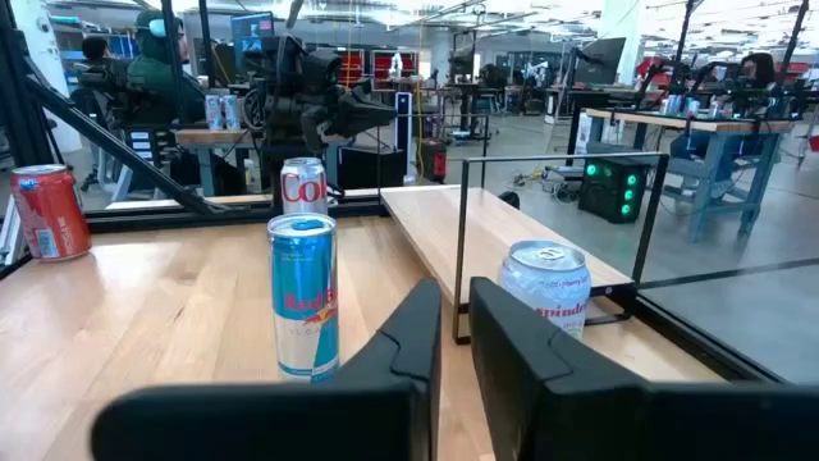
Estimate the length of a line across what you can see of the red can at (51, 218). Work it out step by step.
Real size ≈ 12.5 cm
Edge pixels: (37, 165), (63, 259)
Size in the image = √((63 - 37)² + (259 - 165)²) = 98 px
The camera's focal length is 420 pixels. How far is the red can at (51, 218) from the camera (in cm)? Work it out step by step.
Depth = focal length · real size / size in the image = 420 · 12.5 / 98 = 53.6 cm
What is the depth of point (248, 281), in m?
0.52
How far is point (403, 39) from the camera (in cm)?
441.1
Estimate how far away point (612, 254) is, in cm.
270.5
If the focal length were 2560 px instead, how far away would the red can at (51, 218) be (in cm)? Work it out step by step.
Depth = focal length · real size / size in the image = 2560 · 12.5 / 98 = 326.5 cm
